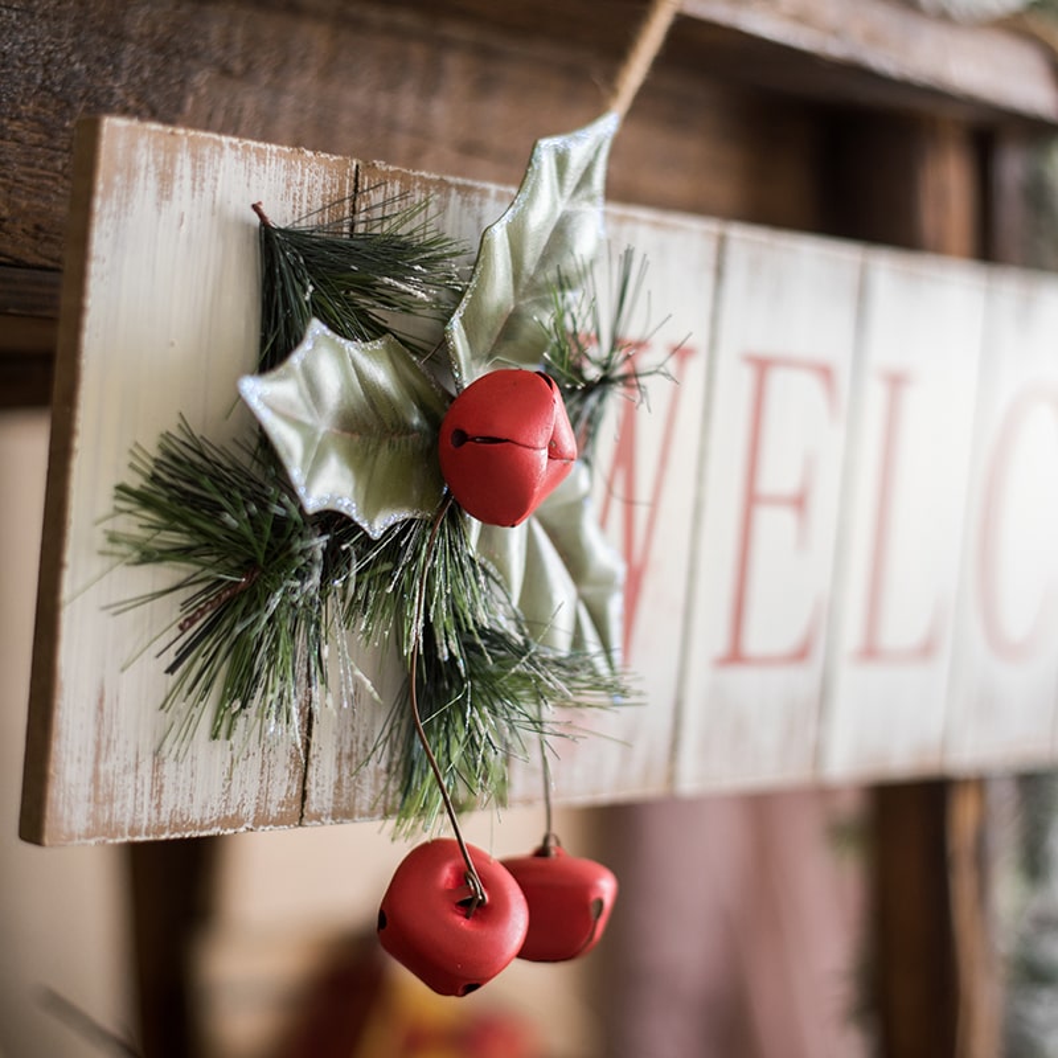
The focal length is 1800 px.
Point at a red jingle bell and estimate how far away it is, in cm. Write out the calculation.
Position in the image: (505, 445)
Opposite edges: (484, 521), (527, 370)
Span in pixels = sqrt((527 - 484)^2 + (521 - 370)^2) = 157 px
Actual span: about 3.1 cm
Distance from the camera = focal length * actual span / span in pixels = 1800 * 3.1 / 157 = 35.5 cm
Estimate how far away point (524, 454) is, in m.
0.35
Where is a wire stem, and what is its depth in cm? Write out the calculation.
Position in the image: (421, 732)
Opposite edges: (441, 505), (468, 914)
Span in pixels = sqrt((468 - 441)^2 + (914 - 505)^2) = 410 px
Actual span: about 8.3 cm
Distance from the camera = focal length * actual span / span in pixels = 1800 * 8.3 / 410 = 36.4 cm
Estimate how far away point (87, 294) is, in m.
0.36
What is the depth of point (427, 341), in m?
0.40
